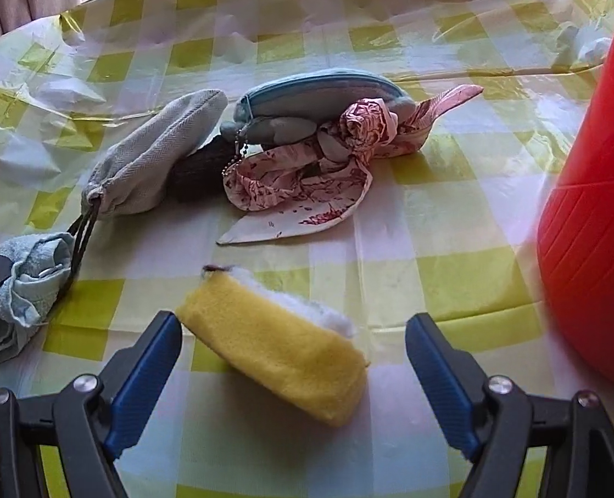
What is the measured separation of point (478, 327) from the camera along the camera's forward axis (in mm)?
138

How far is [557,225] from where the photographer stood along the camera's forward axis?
0.409 feet

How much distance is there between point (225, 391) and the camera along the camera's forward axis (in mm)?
137

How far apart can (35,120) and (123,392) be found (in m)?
0.372

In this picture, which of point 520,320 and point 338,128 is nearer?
point 520,320

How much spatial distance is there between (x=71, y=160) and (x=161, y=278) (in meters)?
0.226

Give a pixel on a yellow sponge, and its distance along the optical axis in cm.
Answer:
(283, 351), 10.6 cm

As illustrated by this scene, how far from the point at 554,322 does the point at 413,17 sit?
384 mm

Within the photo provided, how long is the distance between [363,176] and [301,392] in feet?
0.437

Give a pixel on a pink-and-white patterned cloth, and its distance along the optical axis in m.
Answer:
(317,170), 0.203 m

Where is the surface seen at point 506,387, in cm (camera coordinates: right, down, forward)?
(5.2, 3.7, 7.2)

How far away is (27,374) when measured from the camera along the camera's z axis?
14.6 centimetres

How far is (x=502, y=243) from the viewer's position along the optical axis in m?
0.163

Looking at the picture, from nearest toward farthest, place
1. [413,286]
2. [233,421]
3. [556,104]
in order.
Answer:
1. [233,421]
2. [413,286]
3. [556,104]

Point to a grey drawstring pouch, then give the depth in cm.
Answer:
[158, 158], 19.1 cm

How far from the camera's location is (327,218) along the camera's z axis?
0.187 metres

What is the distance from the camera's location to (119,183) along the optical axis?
0.180 metres

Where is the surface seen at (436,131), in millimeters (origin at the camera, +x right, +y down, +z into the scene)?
(100, -88, 234)

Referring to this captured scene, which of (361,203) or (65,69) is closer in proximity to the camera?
(361,203)

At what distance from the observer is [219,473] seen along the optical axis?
114mm
